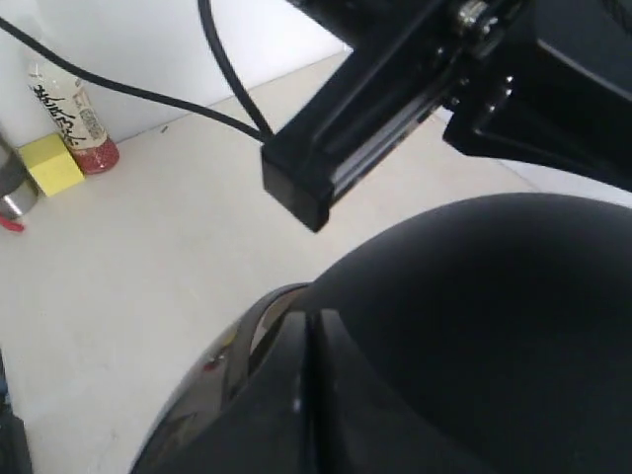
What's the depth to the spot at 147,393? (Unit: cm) around 53.6 cm
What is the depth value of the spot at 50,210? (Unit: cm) around 74.3 cm
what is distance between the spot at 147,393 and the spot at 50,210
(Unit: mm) around 361 mm
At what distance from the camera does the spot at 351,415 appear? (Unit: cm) around 7.4 cm
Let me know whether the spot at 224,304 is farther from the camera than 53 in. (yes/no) no
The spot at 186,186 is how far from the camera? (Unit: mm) around 760 mm
